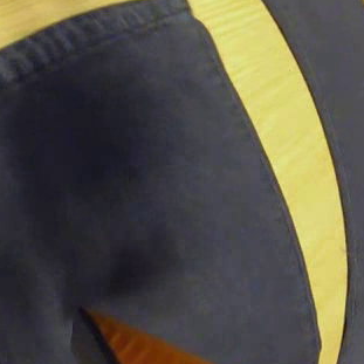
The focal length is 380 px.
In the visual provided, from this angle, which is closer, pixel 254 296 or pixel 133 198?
pixel 133 198

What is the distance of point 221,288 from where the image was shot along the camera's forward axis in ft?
0.663

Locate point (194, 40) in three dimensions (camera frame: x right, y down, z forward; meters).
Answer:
(0.014, -0.086, 0.200)

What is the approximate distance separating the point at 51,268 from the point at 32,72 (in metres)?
0.098

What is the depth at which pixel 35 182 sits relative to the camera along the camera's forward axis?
5.80 inches

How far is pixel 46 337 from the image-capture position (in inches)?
5.82

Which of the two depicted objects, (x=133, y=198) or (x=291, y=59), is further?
(x=291, y=59)

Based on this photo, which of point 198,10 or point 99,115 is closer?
point 99,115

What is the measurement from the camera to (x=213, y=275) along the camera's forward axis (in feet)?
0.652

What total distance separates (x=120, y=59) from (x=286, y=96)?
12.4cm

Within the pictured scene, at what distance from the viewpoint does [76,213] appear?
158 millimetres

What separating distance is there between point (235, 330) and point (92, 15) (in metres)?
0.207

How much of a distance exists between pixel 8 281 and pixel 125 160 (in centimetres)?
8.0

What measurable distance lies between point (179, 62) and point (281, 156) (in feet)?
0.304

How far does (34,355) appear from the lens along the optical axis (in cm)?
14.4

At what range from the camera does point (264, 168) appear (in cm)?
22.3

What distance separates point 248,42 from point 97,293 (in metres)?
0.186

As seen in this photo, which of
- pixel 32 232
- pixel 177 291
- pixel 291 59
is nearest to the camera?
pixel 32 232

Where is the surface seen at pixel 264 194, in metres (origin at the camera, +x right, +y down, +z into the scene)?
(0.051, 0.009, 0.222)

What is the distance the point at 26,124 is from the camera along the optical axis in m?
0.145

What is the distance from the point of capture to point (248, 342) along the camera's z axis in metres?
0.216

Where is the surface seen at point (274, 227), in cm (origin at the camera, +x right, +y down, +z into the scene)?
(5.9, 3.0, 22.6)

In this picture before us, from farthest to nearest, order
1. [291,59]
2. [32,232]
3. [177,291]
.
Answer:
[291,59], [177,291], [32,232]
